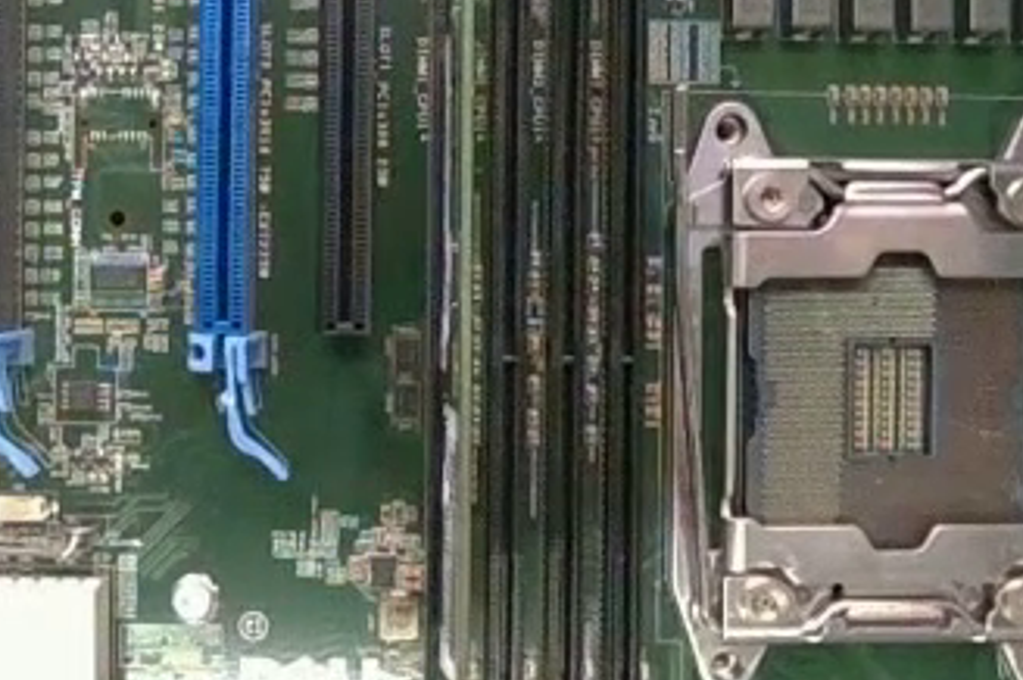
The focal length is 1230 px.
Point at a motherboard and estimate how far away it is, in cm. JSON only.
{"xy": [513, 132], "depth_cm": 21.6}
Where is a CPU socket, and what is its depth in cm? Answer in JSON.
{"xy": [893, 466], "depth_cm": 21.6}
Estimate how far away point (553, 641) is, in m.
0.215
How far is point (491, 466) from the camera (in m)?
0.214
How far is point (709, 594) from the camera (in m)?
0.215
